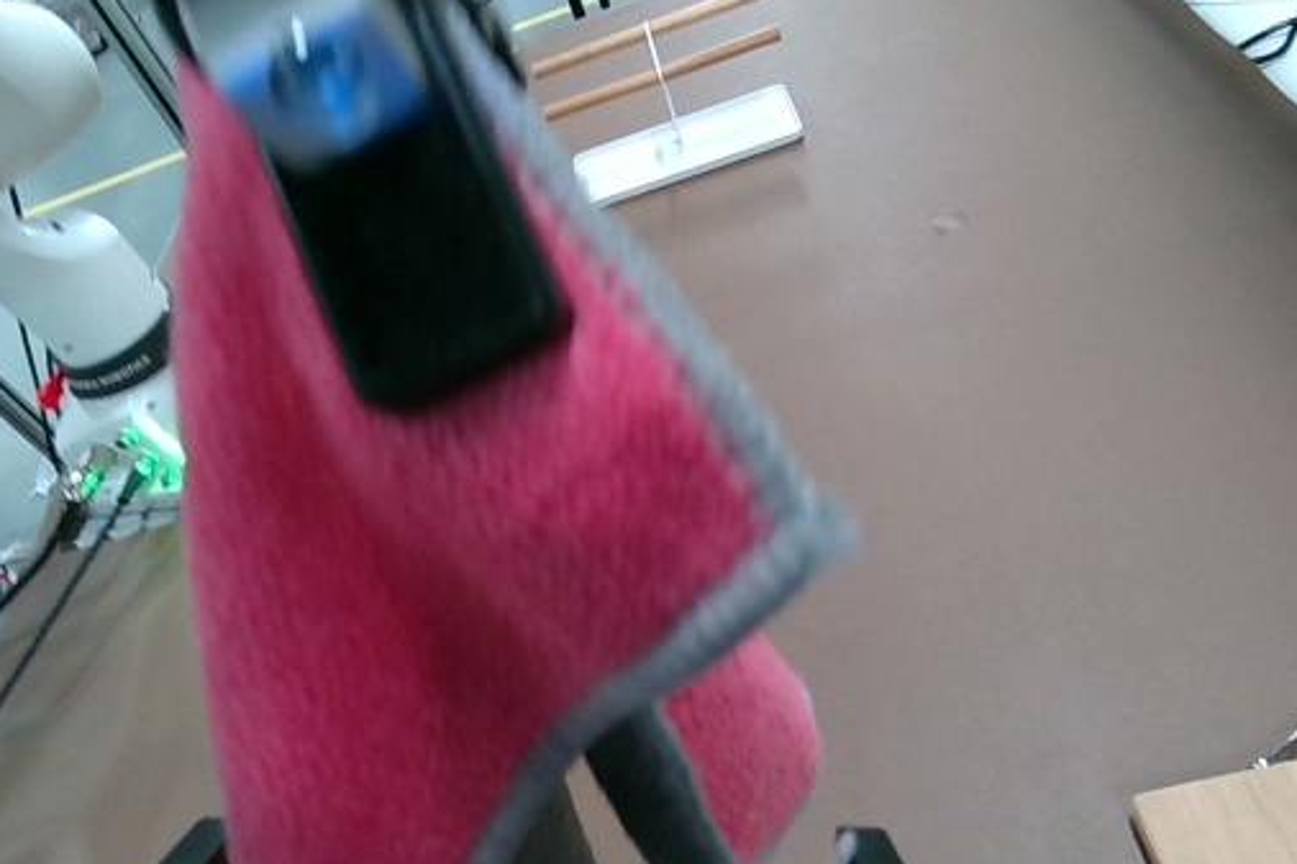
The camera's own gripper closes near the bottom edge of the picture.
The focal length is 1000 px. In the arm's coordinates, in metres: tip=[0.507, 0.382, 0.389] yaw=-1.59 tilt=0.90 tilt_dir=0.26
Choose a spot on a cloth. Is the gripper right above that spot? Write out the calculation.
Cloth: pixel (460, 596)
Where the gripper would land: (550, 847)
Error right in the image ≈ 0.014 m (as if seen from straight overhead; perspective puts the point's pixel left of the landing spot)
Error up in the image ≈ 0.004 m
Image right, in the arm's axes = (cos(yaw), sin(yaw)) = (cos(-1.59), sin(-1.59)) = (-0.019, -1.000)
Image up, in the arm's axes = (-sin(yaw), cos(yaw)) = (1.000, -0.019)
Move = error right · image right + error up · image up = 0.014 · (-0.019, -1.000) + 0.004 · (1.000, -0.019) = (0.004, -0.014) m
New position = tip + move = (0.507, 0.382) + (0.004, -0.014) = (0.511, 0.368) m
Distance to move = √(0.004² + (-0.014)²) = 0.015 m
Lined up (within 0.02 m)? 0.015 < 0.02, so yes
